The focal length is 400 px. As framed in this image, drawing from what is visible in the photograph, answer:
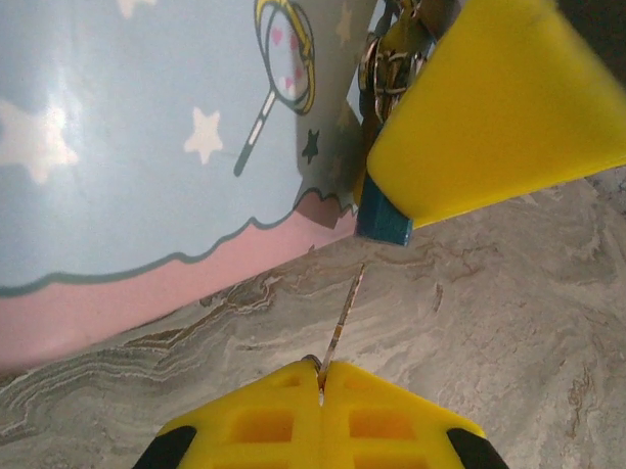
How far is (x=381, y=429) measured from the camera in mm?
72

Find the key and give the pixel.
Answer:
[344,316]

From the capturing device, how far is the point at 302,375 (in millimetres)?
83

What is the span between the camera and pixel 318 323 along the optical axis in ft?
0.640

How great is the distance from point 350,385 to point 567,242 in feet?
1.363

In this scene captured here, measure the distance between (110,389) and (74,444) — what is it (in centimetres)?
1.9

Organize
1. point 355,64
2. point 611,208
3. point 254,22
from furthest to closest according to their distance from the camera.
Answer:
1. point 611,208
2. point 355,64
3. point 254,22

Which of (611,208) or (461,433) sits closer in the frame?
(461,433)

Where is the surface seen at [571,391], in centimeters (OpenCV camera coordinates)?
(17.5, 10.7, 26.7)

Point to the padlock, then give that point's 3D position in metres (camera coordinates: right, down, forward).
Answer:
(385, 223), at (0.014, -0.002, 0.078)

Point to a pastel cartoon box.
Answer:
(136, 144)

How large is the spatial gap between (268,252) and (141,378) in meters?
0.095

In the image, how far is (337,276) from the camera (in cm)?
21.9

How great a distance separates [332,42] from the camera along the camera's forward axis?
76 millimetres

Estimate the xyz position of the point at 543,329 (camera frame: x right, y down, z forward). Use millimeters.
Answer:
(171, 70, 293)

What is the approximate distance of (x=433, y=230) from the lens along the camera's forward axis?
0.963 feet

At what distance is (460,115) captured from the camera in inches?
2.56

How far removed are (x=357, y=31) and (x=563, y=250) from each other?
1.295 feet

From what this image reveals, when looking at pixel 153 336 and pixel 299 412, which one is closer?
pixel 299 412

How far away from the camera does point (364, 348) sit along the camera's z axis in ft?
0.658
